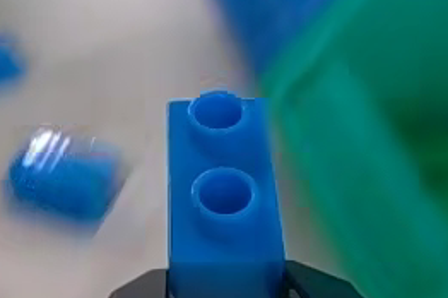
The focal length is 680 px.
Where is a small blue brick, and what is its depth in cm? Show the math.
Location: (224, 208)
Edges: (170, 213), (278, 211)
Size in pixels = sqrt((278 - 170)**2 + (213 - 211)**2) = 108 px
Actual size ~ 1.6 cm
Depth = focal length * actual size / size in pixels = 680 * 1.6 / 108 = 10.1 cm
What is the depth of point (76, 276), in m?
0.207
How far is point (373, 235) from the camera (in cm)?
16.8
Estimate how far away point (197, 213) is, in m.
0.094
